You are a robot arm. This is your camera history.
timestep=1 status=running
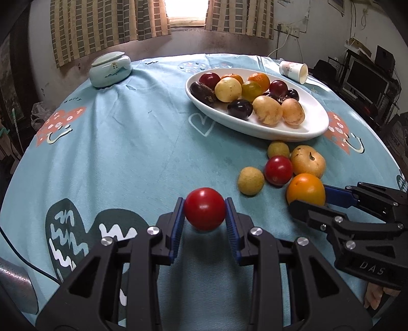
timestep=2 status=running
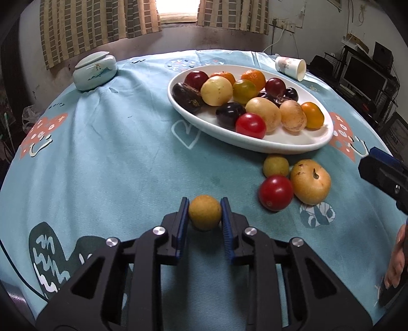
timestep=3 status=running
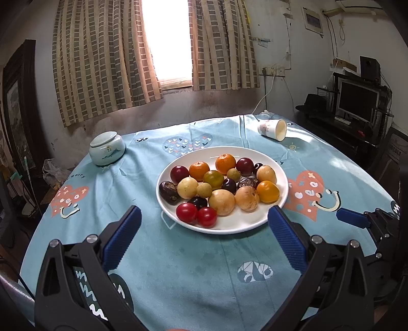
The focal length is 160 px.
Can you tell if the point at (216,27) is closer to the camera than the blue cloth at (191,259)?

no

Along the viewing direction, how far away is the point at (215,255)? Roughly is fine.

20 cm, roughly.

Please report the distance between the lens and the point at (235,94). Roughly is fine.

Approximately 108 cm.

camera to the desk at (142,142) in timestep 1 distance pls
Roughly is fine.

It's roughly 19 cm from the lens.

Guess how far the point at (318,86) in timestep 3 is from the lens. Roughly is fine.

Around 103 cm.

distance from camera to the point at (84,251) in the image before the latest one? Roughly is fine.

Estimated at 9 cm.

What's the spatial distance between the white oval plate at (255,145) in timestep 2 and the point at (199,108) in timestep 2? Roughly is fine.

9 cm

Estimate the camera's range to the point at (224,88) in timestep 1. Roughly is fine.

Maybe 19 cm.

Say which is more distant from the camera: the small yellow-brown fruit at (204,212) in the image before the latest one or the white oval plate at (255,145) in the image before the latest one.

It would be the white oval plate.

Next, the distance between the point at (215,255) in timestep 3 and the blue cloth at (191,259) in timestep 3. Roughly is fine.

About 4 cm.

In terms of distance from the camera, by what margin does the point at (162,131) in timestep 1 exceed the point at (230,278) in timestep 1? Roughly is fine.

The point at (162,131) in timestep 1 is farther by 11 cm.

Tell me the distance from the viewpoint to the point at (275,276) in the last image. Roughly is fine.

Depth: 15 cm.

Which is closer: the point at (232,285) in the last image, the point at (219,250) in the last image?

The point at (232,285) in the last image is the nearer one.

